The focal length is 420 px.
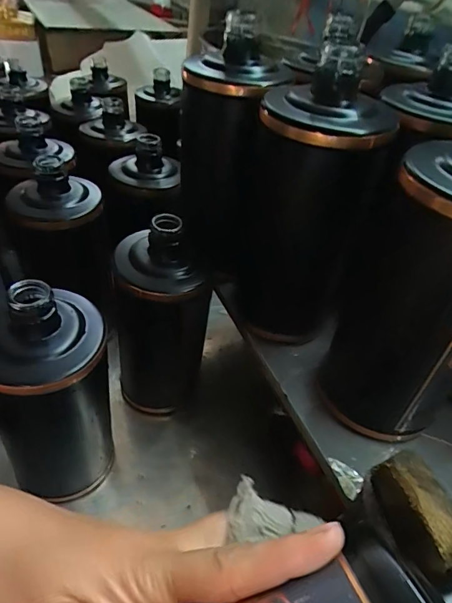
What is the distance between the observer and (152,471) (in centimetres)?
39.5

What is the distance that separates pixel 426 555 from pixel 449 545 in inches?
0.51

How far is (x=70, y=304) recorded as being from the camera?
286 mm

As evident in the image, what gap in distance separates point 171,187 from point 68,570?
0.342 m

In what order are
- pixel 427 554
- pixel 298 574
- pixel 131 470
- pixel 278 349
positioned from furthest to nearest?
pixel 131 470 > pixel 278 349 > pixel 427 554 > pixel 298 574

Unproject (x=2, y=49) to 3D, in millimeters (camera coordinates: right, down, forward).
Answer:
(-452, -512, 851)

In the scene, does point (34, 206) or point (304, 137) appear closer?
point (304, 137)

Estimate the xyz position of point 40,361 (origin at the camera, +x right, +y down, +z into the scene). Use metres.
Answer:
(-0.110, 0.036, 0.250)

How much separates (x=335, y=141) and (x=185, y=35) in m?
0.749

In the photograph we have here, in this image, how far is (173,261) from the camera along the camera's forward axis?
32.6 cm

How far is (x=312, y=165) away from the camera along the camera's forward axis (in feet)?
0.822

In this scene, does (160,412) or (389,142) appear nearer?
(389,142)

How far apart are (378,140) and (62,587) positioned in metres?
0.257

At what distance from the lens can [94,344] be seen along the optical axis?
0.268 m

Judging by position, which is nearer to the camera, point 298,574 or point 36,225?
point 298,574

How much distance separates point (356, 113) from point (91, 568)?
25.9cm

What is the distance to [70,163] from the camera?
431 millimetres

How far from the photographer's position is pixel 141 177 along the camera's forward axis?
1.375ft

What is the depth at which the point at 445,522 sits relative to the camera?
0.167m

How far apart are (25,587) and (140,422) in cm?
26.1

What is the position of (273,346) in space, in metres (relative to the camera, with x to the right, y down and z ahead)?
(0.038, 0.036, 0.338)

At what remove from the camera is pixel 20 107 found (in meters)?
0.469

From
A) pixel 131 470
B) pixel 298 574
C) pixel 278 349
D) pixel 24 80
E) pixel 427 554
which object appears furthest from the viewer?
pixel 24 80
